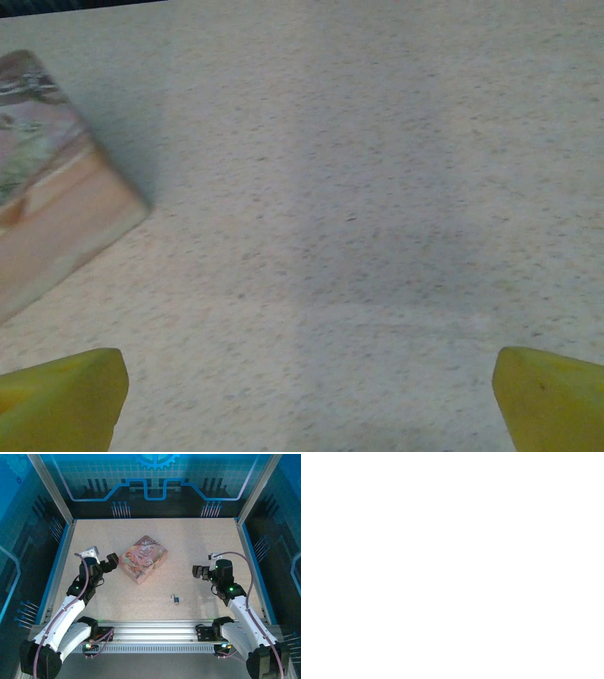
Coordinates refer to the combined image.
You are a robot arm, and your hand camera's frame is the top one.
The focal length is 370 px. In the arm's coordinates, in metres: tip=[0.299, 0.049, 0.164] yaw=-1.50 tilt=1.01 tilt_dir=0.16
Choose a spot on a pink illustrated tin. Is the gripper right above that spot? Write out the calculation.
Pink illustrated tin: pixel (47, 207)
Where the gripper would land: (344, 416)
Error right in the picture ≈ -0.191 m
Error up in the picture ≈ 0.124 m
Picture right, in the arm's axes = (cos(yaw), sin(yaw)) = (cos(-1.50), sin(-1.50)) = (0.071, -0.997)
Picture up, in the arm's axes = (-sin(yaw), cos(yaw)) = (0.997, 0.071)
Move = error right * picture right + error up * picture up = -0.191 * (0.071, -0.997) + 0.124 * (0.997, 0.071) = (0.110, 0.199) m
New position = tip + move = (0.299, 0.049) + (0.110, 0.199) = (0.409, 0.248) m
Distance to move = sqrt(0.110^2 + 0.199^2) = 0.227 m
Lined up (within 0.02 m)? 0.227 >= 0.02, so no
